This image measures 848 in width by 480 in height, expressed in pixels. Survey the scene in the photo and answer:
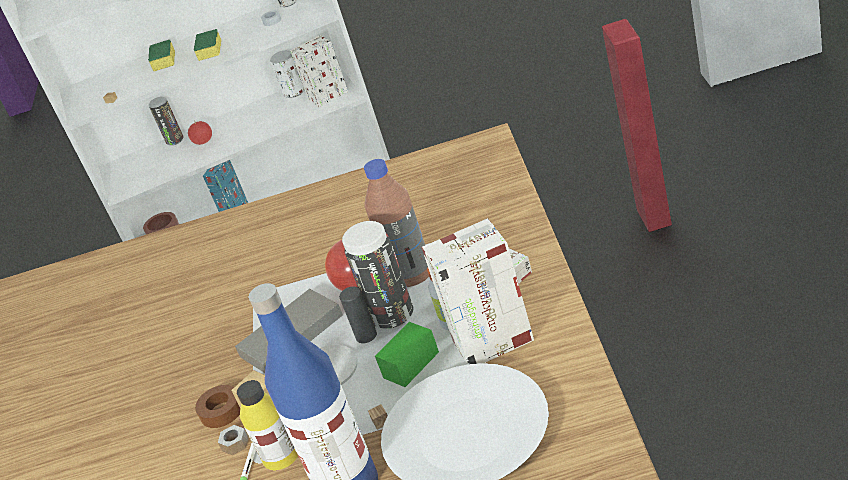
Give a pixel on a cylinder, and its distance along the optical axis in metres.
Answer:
(358, 314), 1.562 metres

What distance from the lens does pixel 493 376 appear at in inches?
57.28

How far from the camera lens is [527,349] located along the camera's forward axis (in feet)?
4.922

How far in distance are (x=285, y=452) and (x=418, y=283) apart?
0.342 meters

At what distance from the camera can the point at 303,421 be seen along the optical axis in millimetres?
1284

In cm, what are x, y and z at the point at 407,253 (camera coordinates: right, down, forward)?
(-2.3, 1.9, 163.2)

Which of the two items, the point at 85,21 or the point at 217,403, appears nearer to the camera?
the point at 217,403

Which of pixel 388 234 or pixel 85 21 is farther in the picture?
pixel 85 21

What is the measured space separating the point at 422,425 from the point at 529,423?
0.137 metres

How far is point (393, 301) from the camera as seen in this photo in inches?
61.90

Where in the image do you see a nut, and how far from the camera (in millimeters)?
(229, 440), 1506 millimeters

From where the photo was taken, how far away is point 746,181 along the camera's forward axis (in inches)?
116.34

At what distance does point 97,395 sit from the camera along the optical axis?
165.5 centimetres

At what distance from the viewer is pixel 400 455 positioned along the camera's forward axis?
1.392 m

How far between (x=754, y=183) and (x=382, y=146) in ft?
3.384

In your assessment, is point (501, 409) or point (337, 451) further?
point (501, 409)

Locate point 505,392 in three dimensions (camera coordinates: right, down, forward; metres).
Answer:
(0.099, 0.186, 1.436)

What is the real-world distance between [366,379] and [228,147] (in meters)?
1.808

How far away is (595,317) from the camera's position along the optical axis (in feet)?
8.869
